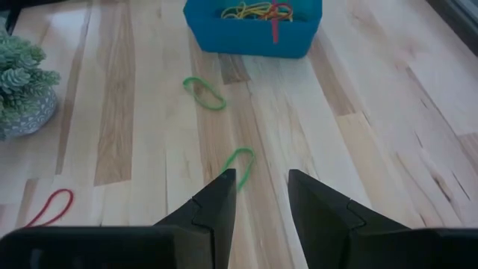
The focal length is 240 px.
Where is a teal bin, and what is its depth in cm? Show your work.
Location: (226, 36)
Edge pixels: (191, 29), (317, 29)
Size in pixels = 317 - 191 = 126 px
Real size ≈ 17.1 cm
Depth = focal length · real size / size in pixels = 240 · 17.1 / 126 = 32.6 cm
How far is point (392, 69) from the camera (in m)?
0.34
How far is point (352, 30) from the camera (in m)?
0.38
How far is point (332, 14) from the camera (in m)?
0.40
